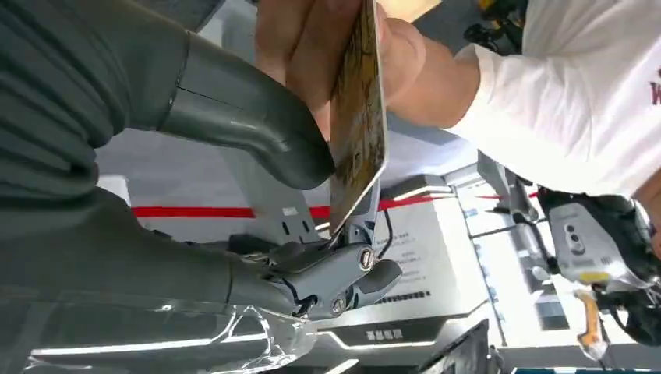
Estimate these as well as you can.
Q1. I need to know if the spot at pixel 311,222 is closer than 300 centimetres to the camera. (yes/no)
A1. yes

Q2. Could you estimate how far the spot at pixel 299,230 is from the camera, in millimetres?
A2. Somewhere near 1211 millimetres.

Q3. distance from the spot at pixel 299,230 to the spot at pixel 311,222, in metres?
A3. Close to 0.066 metres.

